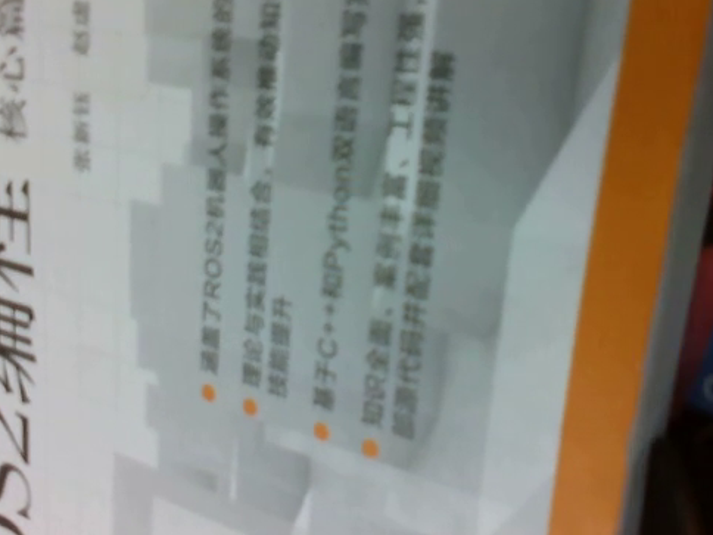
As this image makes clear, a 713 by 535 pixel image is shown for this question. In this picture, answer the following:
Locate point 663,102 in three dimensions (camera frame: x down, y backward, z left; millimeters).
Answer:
(-18, -99, -34)

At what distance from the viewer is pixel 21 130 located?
0.482 ft

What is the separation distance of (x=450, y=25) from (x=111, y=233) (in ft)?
0.21

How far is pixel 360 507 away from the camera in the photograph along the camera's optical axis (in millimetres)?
127

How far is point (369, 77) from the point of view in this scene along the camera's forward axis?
0.12 m

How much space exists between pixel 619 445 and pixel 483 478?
1.9 cm

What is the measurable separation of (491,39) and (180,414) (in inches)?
2.94

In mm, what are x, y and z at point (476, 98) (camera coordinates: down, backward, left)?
(-21, -110, -15)

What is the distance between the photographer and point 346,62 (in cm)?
11.7

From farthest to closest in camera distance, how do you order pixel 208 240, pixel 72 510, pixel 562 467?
pixel 72 510 > pixel 208 240 > pixel 562 467

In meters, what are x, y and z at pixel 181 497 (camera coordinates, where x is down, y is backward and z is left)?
(0.037, -0.144, 0.028)

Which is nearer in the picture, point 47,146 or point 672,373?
point 672,373

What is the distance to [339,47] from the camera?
0.384 feet

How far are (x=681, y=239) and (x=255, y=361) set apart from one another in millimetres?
62

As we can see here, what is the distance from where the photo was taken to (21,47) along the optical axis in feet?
0.47

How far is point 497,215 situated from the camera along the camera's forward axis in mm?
111

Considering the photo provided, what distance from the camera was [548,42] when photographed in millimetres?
104

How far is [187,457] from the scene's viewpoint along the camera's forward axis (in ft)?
0.47

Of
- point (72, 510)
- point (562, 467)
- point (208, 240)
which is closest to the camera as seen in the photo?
point (562, 467)

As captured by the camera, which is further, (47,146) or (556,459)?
(47,146)

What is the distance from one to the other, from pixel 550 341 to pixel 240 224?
0.05 metres

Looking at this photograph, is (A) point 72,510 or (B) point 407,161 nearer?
(B) point 407,161
